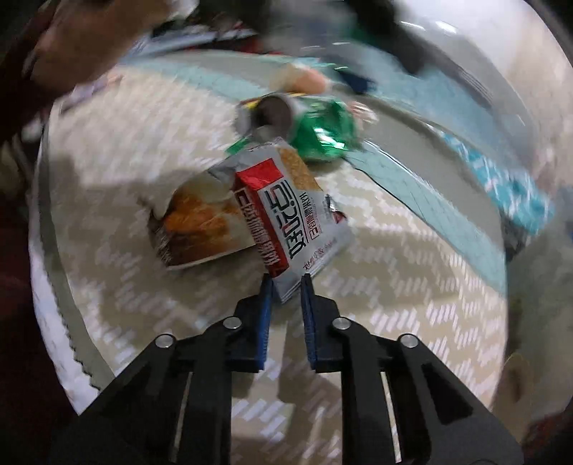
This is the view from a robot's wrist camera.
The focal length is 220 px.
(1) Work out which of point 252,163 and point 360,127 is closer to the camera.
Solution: Point 252,163 is in front.
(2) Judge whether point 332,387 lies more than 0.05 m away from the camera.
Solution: Yes
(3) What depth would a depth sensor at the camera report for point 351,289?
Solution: 0.142 m, roughly.
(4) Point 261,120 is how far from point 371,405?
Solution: Straight line: 0.214 m.
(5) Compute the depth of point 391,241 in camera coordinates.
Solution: 0.175 m.
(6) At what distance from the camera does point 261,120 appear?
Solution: The camera is 0.188 m from point 261,120.
